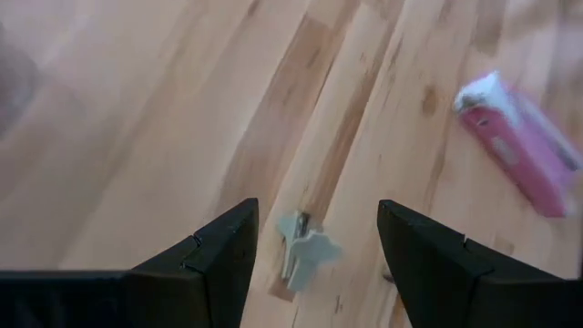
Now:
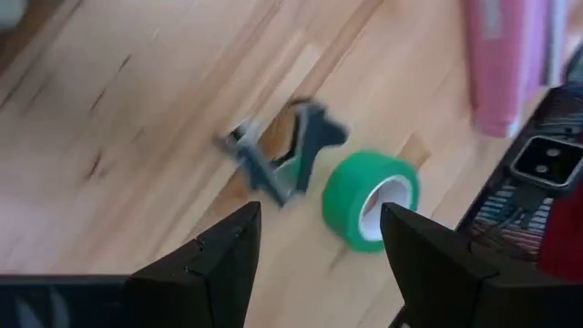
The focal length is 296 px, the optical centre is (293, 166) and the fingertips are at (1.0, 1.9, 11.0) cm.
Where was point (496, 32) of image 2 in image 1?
[515, 159]
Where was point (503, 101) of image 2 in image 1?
[546, 191]
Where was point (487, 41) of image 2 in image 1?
[512, 164]
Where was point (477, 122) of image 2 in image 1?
[539, 210]
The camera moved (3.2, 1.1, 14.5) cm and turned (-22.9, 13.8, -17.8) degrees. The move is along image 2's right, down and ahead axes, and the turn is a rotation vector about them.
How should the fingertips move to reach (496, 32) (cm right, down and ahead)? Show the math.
Same point in image 1: (515, 159)
Lens distortion: small
With the camera's turn undone = (515, 159) rotated by (22.9, -13.8, 17.8) degrees = (436, 99)
Shift in y = 99 - 32 = 67 px
Pixels from centre = 99 - 166 = -67 px
Depth = (focal length · move down - pixels from centre · move ahead) / shift = (296 · 1.1 - (-67) · 14.5) / 67 = (325.6 - (-971.5)) / 67 = 1297.1 / 67 = 19.4 cm
Right of the camera ≈ 13.5 cm
Down from the camera ≈ -8.9 cm
Offset = (right, down, depth) - fingertips = (13.5, -8.9, 19.4) - (1.0, 1.9, 11.0) = (12.5, -10.8, 8.4) cm
Between the fingers? no
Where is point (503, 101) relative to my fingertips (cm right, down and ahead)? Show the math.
Same point in image 1: (546, 191)
Lens distortion: small
With the camera's turn undone = (546, 191) rotated by (22.9, -13.8, 17.8) degrees = (443, 133)
Shift in x = 443 - 503 = -60 px
Pixels from centre = 443 - 293 = 150 px
Depth = (focal length · move right - pixels from centre · move ahead) / shift = (296 · 3.2 - 150 · 14.5) / (-60) = (947.2 - 2175) / (-60) = -1227.8 / (-60) = 20.5 cm
Right of the camera ≈ 14.7 cm
Down from the camera ≈ -4.5 cm
Offset = (right, down, depth) - fingertips = (14.7, -4.5, 20.5) - (1.0, 1.9, 11.0) = (13.7, -6.4, 9.5) cm
Between the fingers? no
